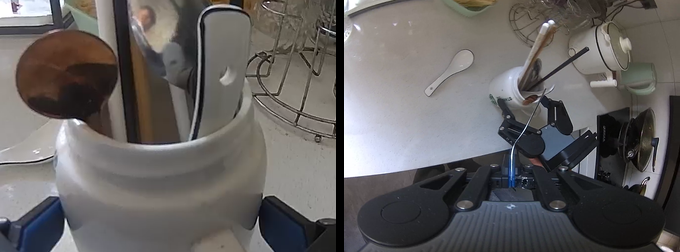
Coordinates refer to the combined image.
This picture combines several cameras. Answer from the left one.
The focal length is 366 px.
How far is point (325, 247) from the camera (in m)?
0.074
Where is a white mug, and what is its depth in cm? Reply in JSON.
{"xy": [159, 201], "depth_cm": 10.2}
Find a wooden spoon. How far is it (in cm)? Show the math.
Position in the image: (68, 79)
Endpoints: (54, 118), (79, 30)
Size in the image = √((79 − 54)² + (118 − 30)²) = 91 px
Physical size ≈ 2.7 cm
Distance = focal length × physical size / size in the image = 366 × 2.7 / 91 = 10.9 cm
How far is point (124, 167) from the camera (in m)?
0.100
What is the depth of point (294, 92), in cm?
34.6
